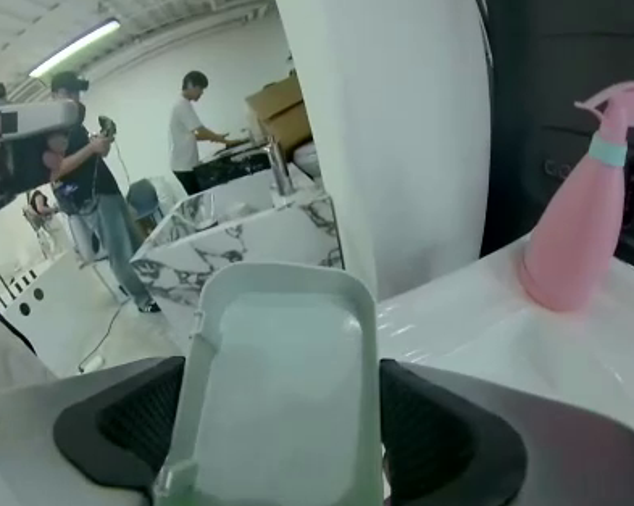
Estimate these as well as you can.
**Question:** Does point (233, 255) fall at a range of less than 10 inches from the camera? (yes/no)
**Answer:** no

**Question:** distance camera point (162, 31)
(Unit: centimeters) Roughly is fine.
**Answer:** 220 centimeters

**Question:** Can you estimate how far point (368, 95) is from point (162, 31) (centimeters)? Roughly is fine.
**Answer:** 406 centimeters

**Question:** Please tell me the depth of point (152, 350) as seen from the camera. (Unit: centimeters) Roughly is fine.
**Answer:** 124 centimeters

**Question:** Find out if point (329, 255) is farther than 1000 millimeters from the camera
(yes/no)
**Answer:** no

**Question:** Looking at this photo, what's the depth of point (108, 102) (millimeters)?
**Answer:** 2440 millimeters

